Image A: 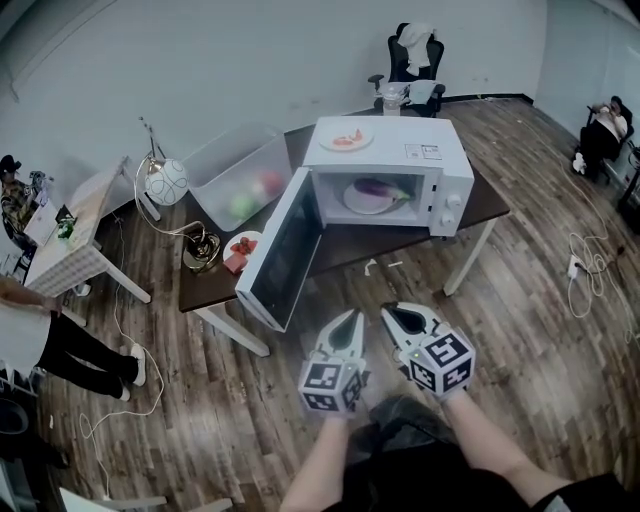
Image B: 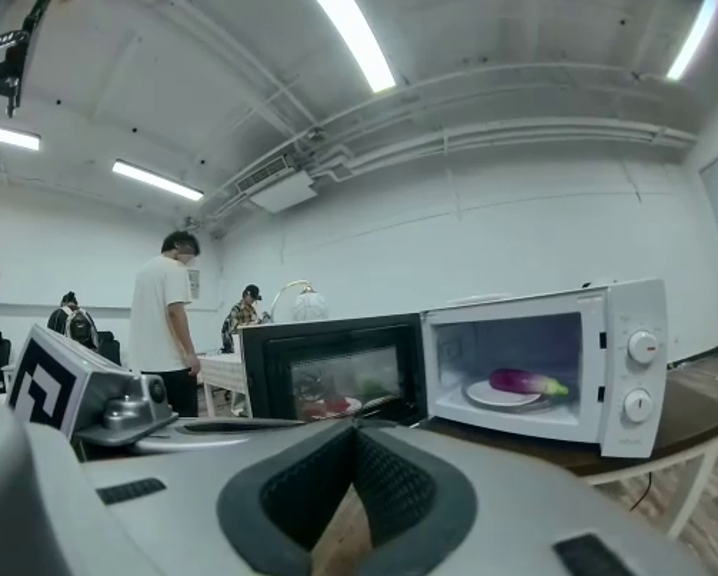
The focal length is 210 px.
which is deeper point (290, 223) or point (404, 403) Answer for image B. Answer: The farther one is point (290, 223).
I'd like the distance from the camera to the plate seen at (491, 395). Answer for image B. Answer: Roughly 36.4 centimetres.
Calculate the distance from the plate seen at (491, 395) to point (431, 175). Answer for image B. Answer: 278.1 centimetres
